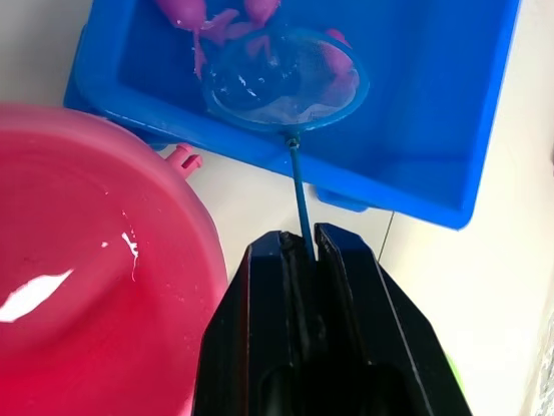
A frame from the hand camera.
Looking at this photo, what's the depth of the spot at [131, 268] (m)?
Approx. 0.182 m
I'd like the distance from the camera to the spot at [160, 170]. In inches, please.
Approx. 4.9 in
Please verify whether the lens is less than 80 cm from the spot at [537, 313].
Yes
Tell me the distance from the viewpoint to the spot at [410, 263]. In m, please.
Approx. 0.308 m
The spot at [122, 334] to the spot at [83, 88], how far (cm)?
Approx. 10.7 cm
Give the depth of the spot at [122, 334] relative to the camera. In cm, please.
Approx. 17.2 cm
